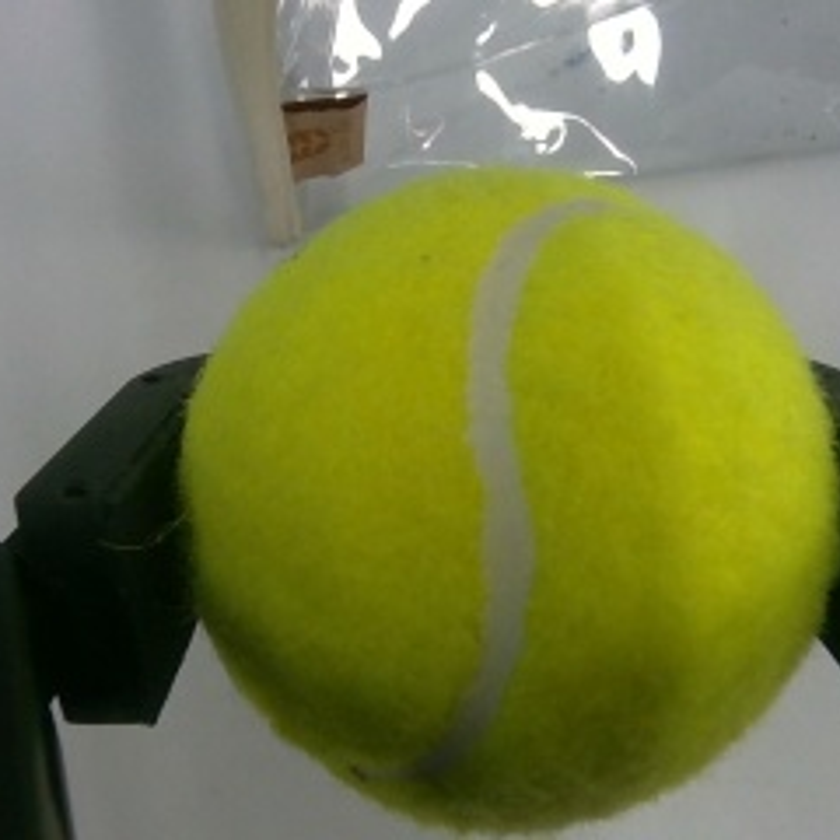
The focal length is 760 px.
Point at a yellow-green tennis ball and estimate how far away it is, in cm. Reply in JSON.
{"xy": [509, 470], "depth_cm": 6.2}
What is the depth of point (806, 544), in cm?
7.0
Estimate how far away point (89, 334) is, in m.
0.204
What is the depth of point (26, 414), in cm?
20.4
